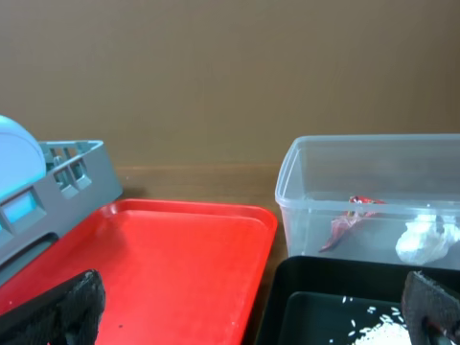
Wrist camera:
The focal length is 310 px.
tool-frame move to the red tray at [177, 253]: left 9.9 centimetres, down 19.1 centimetres, forward 24.8 centimetres
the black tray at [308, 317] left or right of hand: right
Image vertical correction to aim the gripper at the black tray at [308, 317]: down
